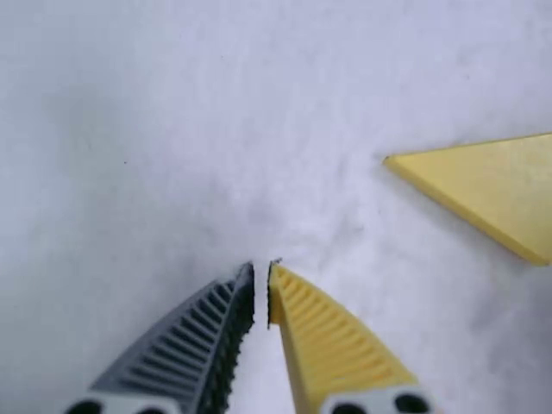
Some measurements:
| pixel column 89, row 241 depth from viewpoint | 0.144 meters. |
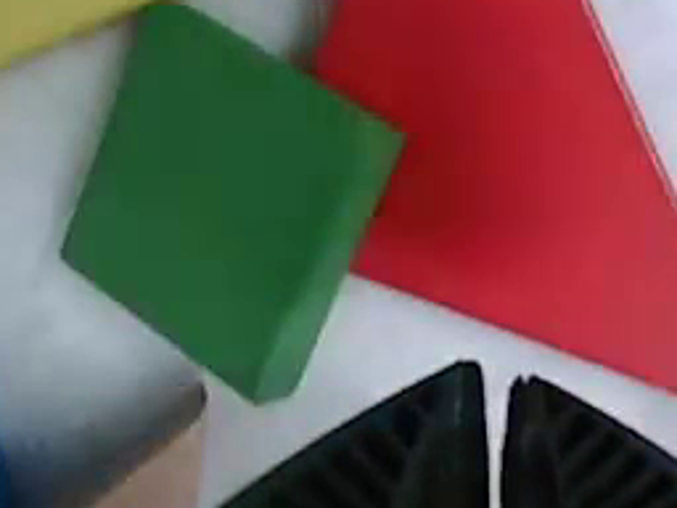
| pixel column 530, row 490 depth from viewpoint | 0.116 meters. |
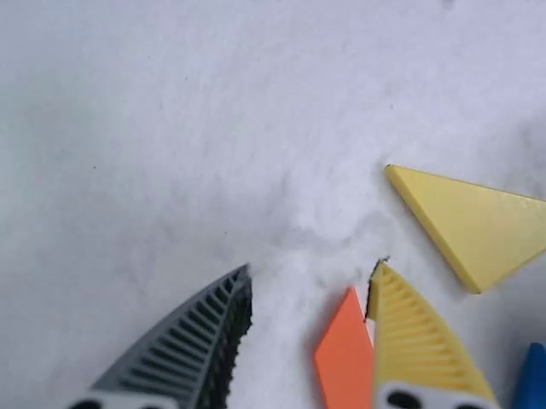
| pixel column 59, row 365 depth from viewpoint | 0.150 meters. |
